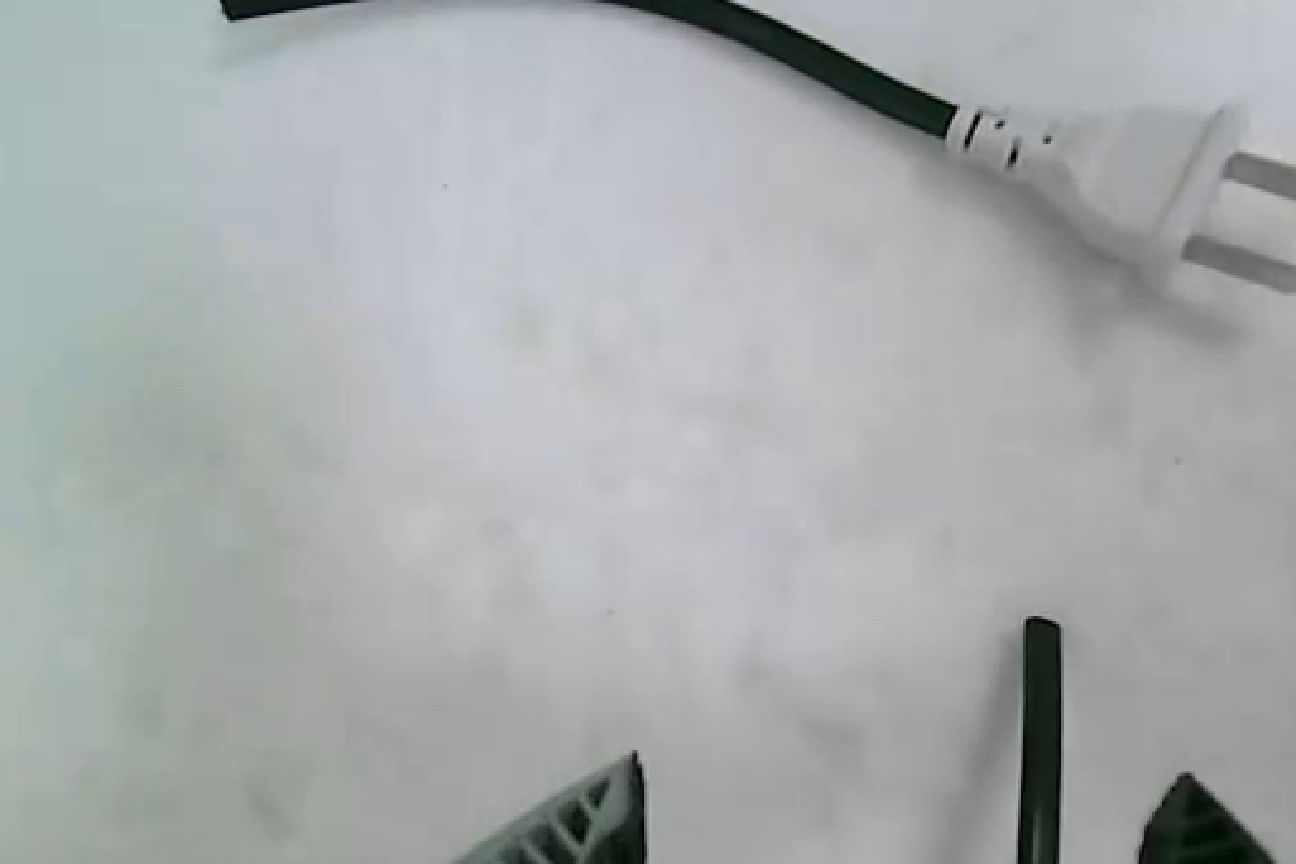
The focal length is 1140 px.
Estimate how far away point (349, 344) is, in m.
0.19
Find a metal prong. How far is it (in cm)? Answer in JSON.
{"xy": [1206, 253], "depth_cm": 15.8}
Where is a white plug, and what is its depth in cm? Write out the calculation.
Pixel: (1133, 178)
Edge pixels: (1139, 270), (1152, 109)
Size in pixels = √((1152 − 1139)² + (270 − 109)²) = 162 px
Actual size ≈ 2.2 cm
Depth = focal length × actual size ÷ size in pixels = 1140 × 2.2 ÷ 162 = 15.5 cm
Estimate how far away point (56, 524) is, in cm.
19.7
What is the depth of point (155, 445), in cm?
19.5
